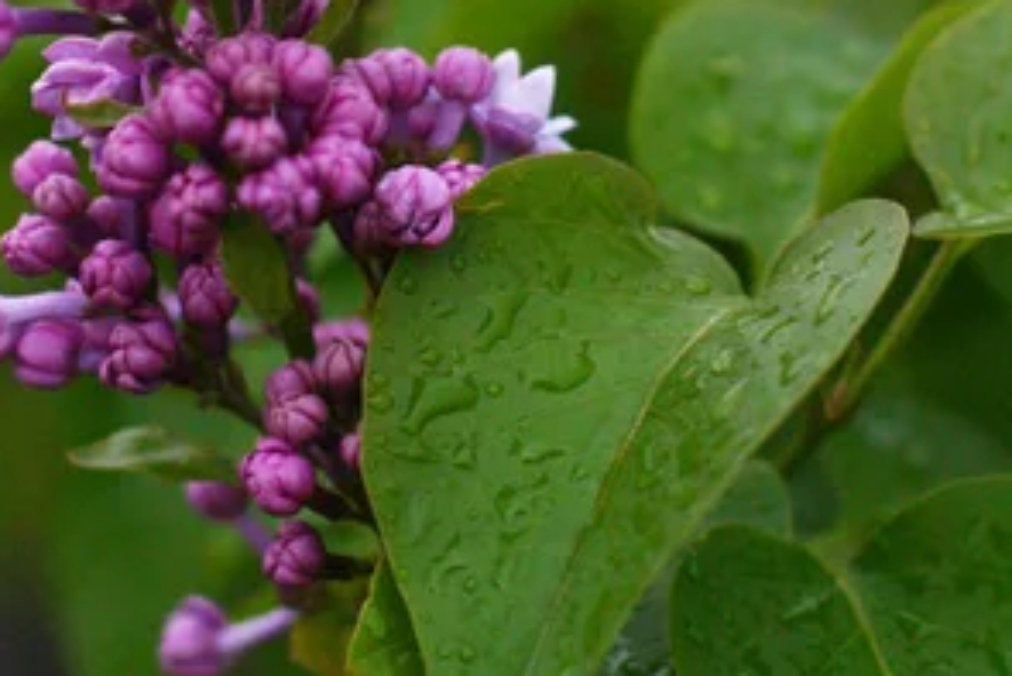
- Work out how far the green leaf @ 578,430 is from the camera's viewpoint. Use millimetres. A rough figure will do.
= 331
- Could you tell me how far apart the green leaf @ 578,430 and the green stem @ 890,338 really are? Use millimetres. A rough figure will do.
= 37
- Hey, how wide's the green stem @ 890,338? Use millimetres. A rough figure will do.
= 2
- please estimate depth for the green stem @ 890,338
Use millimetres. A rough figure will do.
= 355
